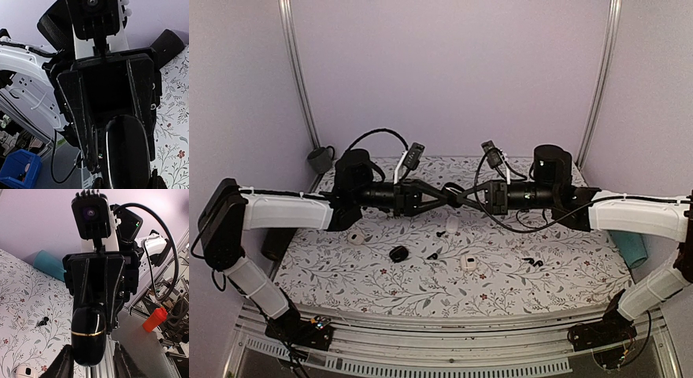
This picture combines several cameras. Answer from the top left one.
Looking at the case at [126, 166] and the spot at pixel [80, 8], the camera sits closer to the case at [126, 166].
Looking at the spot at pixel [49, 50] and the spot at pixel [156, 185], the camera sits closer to the spot at pixel [156, 185].
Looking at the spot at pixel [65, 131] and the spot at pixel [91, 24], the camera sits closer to the spot at pixel [91, 24].
